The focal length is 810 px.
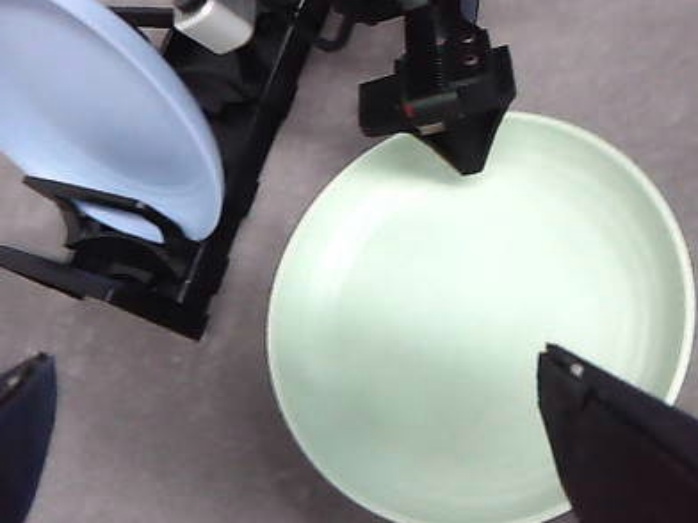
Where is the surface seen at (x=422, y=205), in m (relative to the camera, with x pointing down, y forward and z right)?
(-0.029, 0.422, 0.038)

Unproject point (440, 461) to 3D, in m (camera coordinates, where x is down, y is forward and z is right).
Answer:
(0.090, 0.373, 0.041)

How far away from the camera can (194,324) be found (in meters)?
0.464

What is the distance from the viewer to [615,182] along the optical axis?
14.57 inches

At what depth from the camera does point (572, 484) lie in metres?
0.124

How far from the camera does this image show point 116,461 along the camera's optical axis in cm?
46.3

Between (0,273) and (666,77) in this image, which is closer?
(666,77)

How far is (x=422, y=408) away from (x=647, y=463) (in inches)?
11.32

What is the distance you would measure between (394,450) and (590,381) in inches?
10.77

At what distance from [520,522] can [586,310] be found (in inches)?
3.83

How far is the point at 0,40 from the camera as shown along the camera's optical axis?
43.2 centimetres

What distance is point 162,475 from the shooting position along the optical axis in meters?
0.446

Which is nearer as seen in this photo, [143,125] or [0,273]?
[143,125]

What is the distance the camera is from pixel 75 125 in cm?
46.5

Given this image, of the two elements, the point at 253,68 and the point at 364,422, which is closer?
the point at 364,422

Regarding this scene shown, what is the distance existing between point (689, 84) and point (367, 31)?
0.619 feet

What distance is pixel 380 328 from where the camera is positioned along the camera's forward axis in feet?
1.349

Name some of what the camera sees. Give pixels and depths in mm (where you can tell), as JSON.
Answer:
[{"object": "black plate rack", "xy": [116, 274]}, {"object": "blue plate", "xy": [56, 96], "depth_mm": 452}, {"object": "pale green plate", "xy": [481, 321], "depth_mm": 390}]
